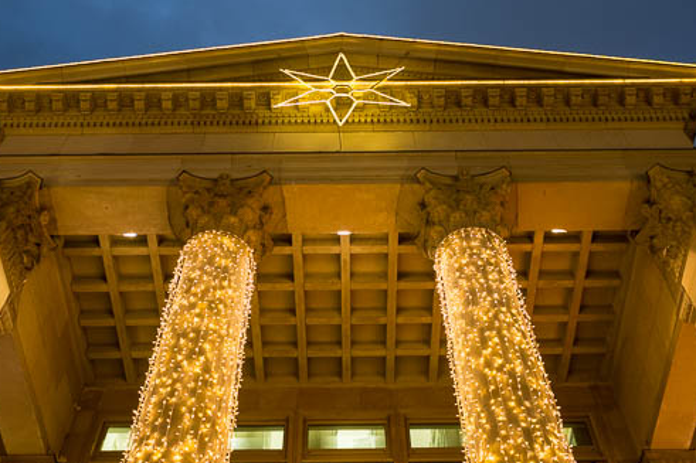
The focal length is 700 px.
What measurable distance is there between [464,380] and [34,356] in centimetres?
1108

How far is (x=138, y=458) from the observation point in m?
10.4

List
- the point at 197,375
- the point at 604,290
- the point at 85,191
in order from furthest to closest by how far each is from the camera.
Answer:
the point at 604,290
the point at 85,191
the point at 197,375

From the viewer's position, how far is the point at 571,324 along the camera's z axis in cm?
1976

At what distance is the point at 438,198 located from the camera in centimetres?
1593

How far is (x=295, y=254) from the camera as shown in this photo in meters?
18.4

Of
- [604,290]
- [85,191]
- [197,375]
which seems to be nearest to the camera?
[197,375]

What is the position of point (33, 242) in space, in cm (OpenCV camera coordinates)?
(-717, 26, 1573)

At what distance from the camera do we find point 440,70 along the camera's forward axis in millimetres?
19901

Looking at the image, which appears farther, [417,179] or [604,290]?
[604,290]

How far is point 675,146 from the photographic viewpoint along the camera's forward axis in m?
18.0

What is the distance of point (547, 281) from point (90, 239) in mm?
12437

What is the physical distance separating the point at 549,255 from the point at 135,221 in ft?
35.9

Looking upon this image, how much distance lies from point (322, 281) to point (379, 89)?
17.9 feet

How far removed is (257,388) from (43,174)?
8542 millimetres

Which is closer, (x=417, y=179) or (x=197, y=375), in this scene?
(x=197, y=375)

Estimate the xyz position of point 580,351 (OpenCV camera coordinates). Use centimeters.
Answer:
(678, 352, 2035)

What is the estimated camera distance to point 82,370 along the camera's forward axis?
20362 mm

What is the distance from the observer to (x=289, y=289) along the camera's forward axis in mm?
19086

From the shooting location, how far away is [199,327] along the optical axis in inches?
494

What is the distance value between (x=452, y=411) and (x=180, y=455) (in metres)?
11.3

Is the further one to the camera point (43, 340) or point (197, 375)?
point (43, 340)

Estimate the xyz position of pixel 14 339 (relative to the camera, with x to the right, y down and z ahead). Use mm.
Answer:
(-7836, 2533, 16191)
